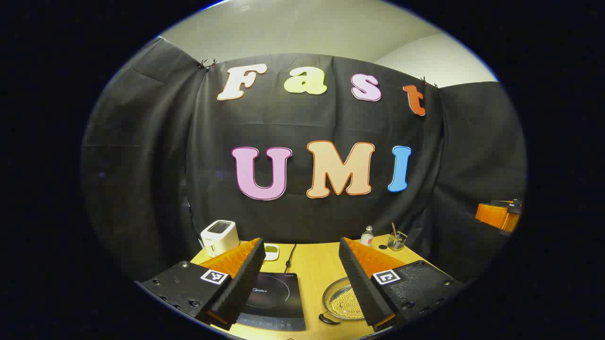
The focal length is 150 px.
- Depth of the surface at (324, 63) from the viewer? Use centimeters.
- Maybe 66.1 cm.
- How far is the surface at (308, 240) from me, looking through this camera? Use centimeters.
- The surface at (308, 240) sits about 73.4 cm away.
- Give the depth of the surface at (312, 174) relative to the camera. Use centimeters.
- Roughly 69.6 cm.
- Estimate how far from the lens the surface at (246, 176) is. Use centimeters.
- It's roughly 70.1 cm from the lens.
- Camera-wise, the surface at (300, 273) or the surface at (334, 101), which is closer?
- The surface at (300, 273) is closest.
